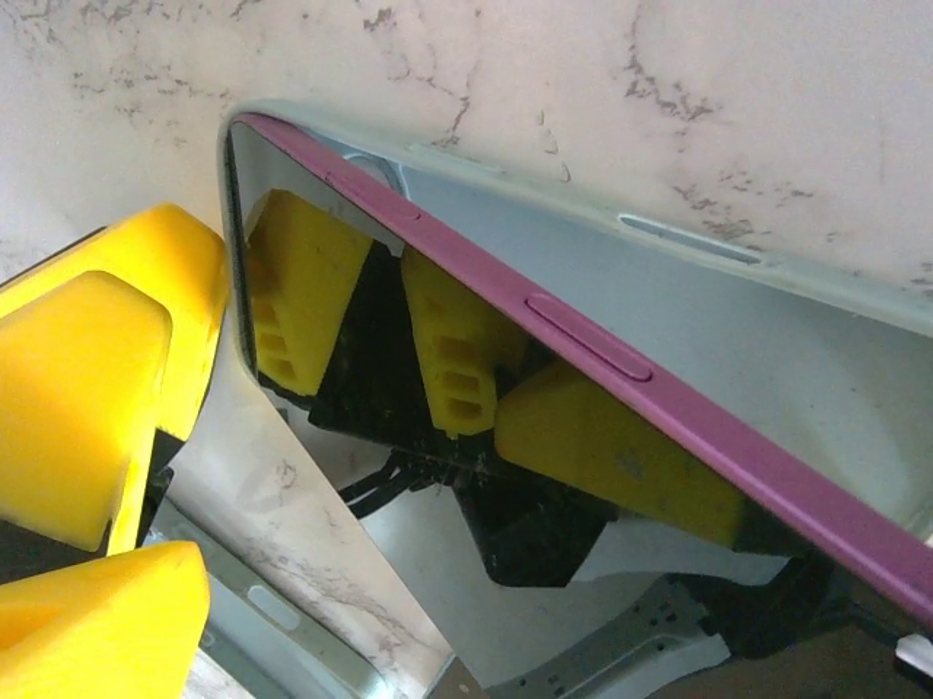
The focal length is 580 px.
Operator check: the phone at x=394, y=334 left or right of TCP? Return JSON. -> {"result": "left"}
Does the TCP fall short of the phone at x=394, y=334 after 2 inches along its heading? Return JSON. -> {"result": false}
